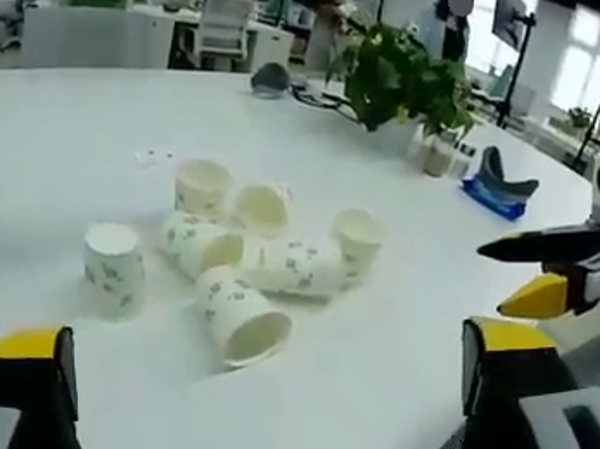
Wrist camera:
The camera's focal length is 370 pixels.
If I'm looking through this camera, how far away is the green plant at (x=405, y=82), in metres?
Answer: 0.805 m
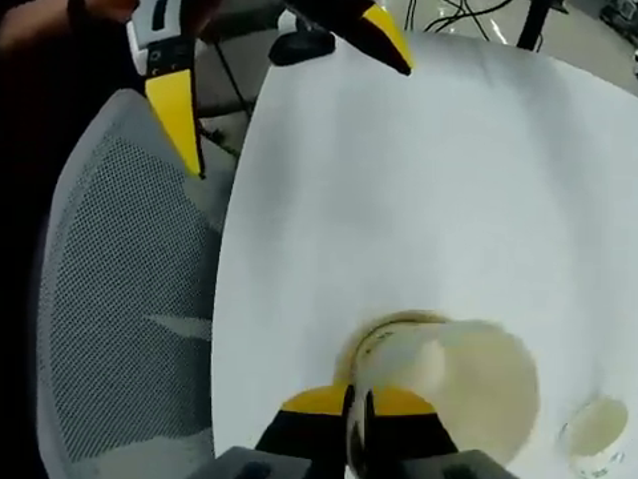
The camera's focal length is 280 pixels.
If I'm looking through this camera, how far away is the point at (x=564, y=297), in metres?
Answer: 0.188 m
